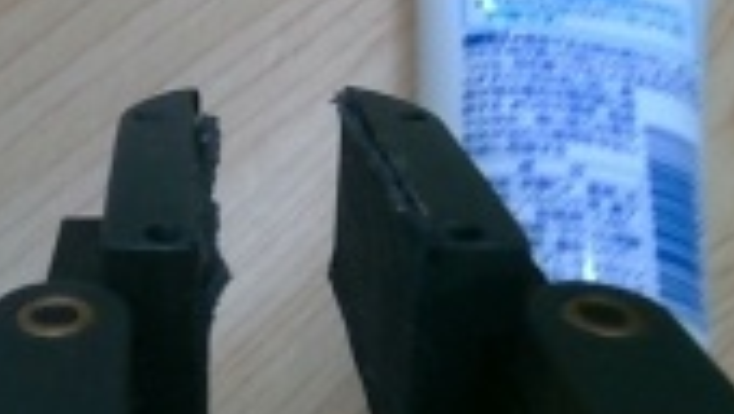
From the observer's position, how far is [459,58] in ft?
0.54

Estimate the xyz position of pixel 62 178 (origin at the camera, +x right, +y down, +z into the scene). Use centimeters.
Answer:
(-5.6, -0.5, 16.8)

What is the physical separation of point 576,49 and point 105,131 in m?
0.08

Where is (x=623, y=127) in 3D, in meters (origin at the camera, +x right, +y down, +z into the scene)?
(0.039, -0.013, 0.156)

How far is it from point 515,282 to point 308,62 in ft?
0.36

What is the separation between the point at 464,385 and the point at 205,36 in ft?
0.38

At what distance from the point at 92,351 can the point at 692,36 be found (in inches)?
5.40

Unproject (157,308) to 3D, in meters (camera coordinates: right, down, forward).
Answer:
(-0.017, 0.008, 0.077)

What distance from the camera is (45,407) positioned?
6.0 cm

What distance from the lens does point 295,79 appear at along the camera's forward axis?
7.13 inches

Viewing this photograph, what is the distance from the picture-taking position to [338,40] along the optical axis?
0.18 m

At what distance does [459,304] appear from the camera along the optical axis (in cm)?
7.9

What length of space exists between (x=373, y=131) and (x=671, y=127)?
3.11 inches

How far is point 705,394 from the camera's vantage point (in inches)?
2.68

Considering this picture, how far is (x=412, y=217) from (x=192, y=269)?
1.9 centimetres

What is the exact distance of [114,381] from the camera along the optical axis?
0.209 ft

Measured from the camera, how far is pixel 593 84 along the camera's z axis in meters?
0.16

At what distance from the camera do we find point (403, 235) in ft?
0.27
